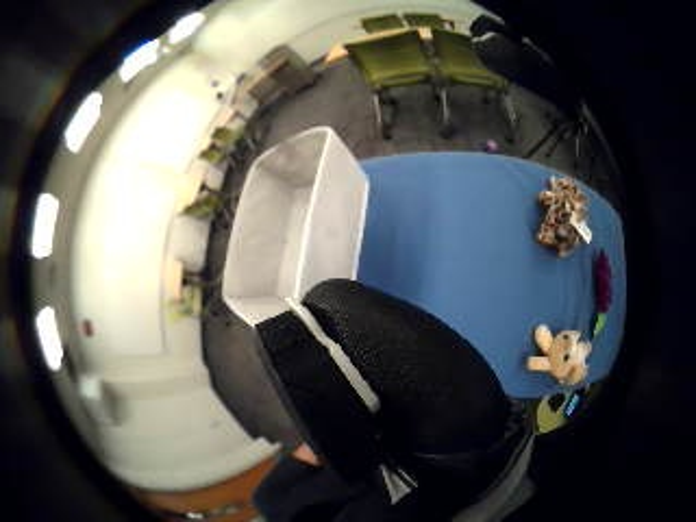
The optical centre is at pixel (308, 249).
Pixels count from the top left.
**Are the camera and the spot at pixel (357, 220) more than 70 centimeters apart? (yes/no)**
No

**What depth does the camera see the spot at pixel (438, 196) at? Report lengths in centimetres.**
27.6

**Tell me which of the spot at pixel (283, 159) and the spot at pixel (303, 138) sits nearer to the lens.**
spot at pixel (303, 138)

**Estimate how far the spot at pixel (283, 159) lies from the spot at pixel (303, 138) in the physical scene. Report lengths in centimetres.**
8.5

**I want to know how far the spot at pixel (446, 209) is from the spot at pixel (438, 196). Report lengths in centimetres.**
3.3

